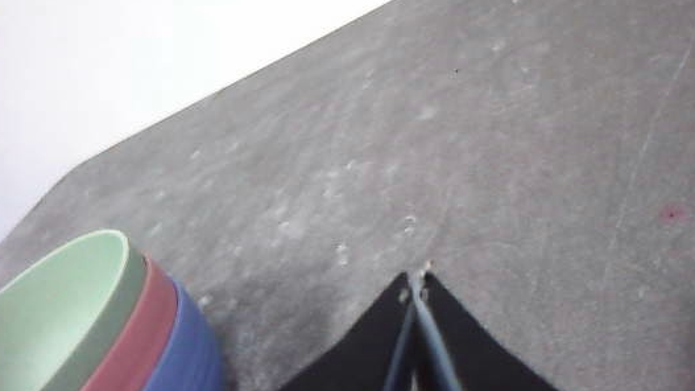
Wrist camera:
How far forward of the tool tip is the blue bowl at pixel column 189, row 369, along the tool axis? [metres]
approximately 0.119 metres
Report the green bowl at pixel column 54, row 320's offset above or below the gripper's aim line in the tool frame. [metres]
0.130 metres down
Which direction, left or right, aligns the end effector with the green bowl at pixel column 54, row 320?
left
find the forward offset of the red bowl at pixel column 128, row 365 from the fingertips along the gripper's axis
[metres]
approximately 0.096 metres
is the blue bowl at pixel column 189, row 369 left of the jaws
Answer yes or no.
yes
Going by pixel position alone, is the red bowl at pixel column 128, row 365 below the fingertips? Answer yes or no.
yes
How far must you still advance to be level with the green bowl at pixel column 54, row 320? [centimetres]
approximately 18.4 centimetres
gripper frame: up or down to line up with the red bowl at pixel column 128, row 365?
down
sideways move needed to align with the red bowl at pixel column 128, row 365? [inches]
4.6 inches to the left
